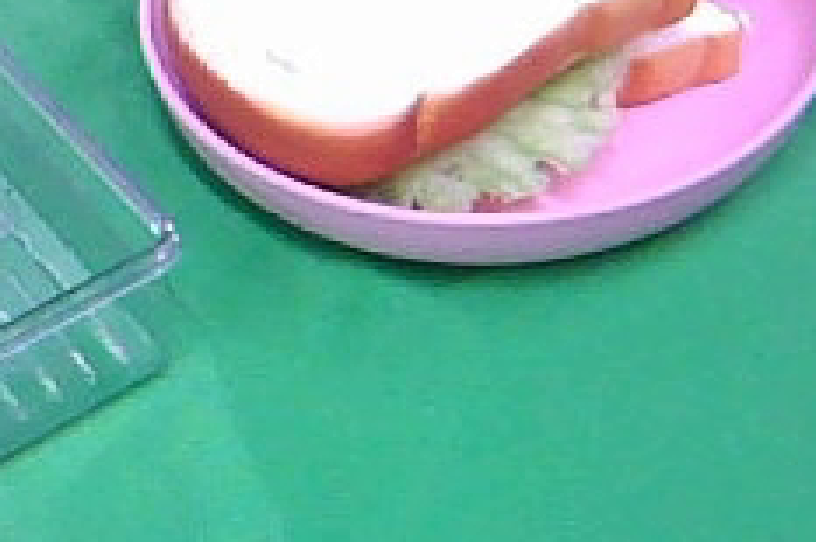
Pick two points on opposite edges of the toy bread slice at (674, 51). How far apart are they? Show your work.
Actual span ≈ 3.9 cm
Edges: (629, 65), (747, 30)
Apparent span = √((747 - 629)² + (65 - 30)²) = 123 px
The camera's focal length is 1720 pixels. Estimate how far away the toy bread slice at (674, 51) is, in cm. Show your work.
Distance from the camera = focal length · actual span / apparent span = 1720 · 3.9 / 123 = 54.5 cm
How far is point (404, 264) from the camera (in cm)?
49.2
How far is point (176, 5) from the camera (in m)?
0.494
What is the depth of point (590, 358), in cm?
46.6
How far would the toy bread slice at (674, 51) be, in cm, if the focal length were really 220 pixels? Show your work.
Distance from the camera = focal length · actual span / apparent span = 220 · 3.9 / 123 = 7.0 cm
